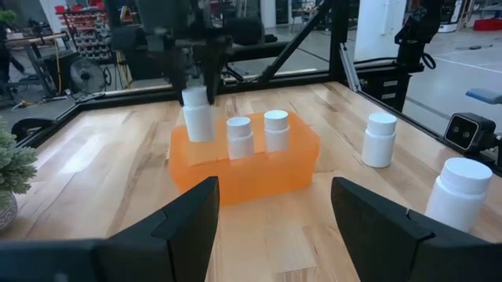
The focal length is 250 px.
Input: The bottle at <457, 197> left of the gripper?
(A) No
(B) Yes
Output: A
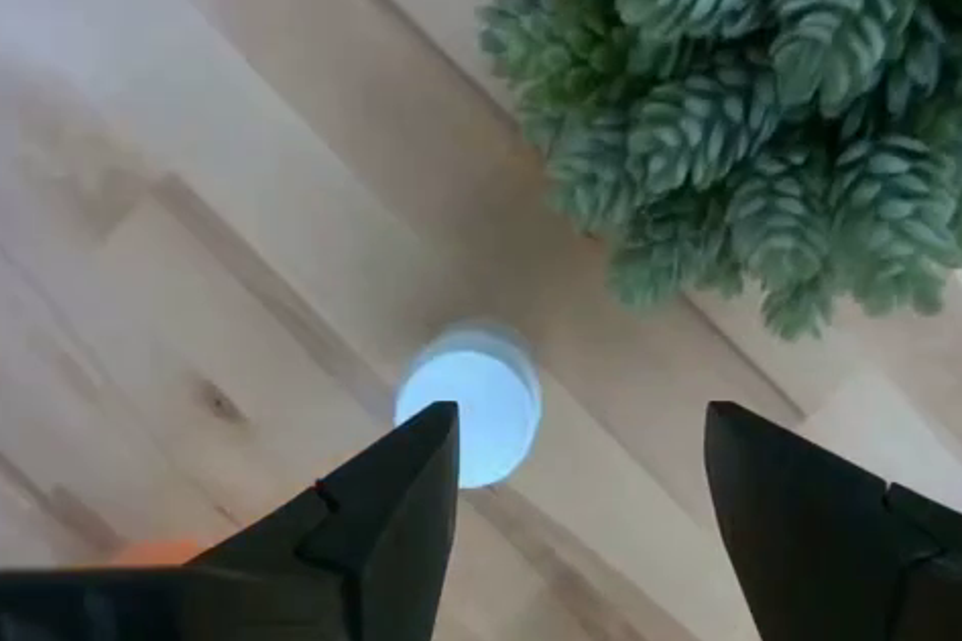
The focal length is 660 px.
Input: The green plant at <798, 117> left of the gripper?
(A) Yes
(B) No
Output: B
